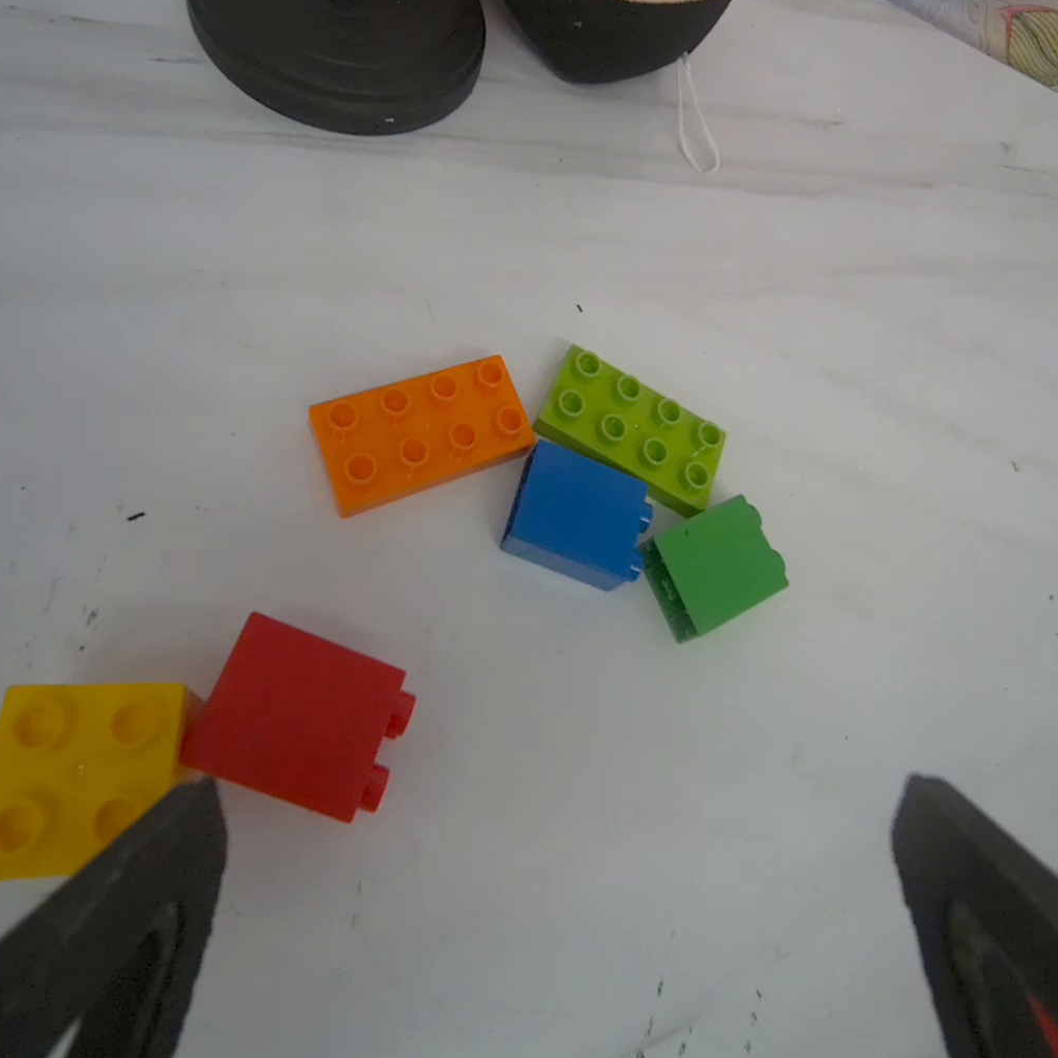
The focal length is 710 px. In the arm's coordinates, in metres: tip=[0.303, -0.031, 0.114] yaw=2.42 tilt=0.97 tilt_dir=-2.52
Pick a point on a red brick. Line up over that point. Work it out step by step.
Red brick: pixel (295, 716)
Where the gripper would land: (439, 814)
Gap right in the image ~ -0.038 m
Gap up in the image ~ 0.019 m
Image right, in the arm's axes = (cos(yaw), sin(yaw)) = (cos(2.42), sin(2.42)) = (-0.751, 0.661)
Image up, in the arm's axes = (-sin(yaw), cos(yaw)) = (-0.661, -0.751)
Move = gap right * image right + gap up * image up = -0.038 * (-0.751, 0.661) + 0.019 * (-0.661, -0.751) = (0.016, -0.039) m
New position = tip + move = (0.303, -0.031) + (0.016, -0.039) = (0.319, -0.070) m
Length of the move = sqrt(0.016**2 + (-0.039)**2) = 0.042 m
Lined up already (within 0.02 m)? 0.042 >= 0.02, so no
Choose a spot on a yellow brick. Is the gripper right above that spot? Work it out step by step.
Yellow brick: pixel (74, 781)
Where the gripper would land: (439, 814)
Gap right in the image ~ -0.075 m
Gap up in the image ~ 0.006 m
Image right, in the arm's axes = (cos(yaw), sin(yaw)) = (cos(2.42), sin(2.42)) = (-0.751, 0.661)
Image up, in the arm's axes = (-sin(yaw), cos(yaw)) = (-0.661, -0.751)
Move = gap right * image right + gap up * image up = -0.075 * (-0.751, 0.661) + 0.006 * (-0.661, -0.751) = (0.052, -0.054) m
New position = tip + move = (0.303, -0.031) + (0.052, -0.054) = (0.355, -0.085) m
Length of the move = sqrt(0.052**2 + (-0.054)**2) = 0.075 m
Lined up (within 0.02 m)? 0.075 >= 0.02, so no
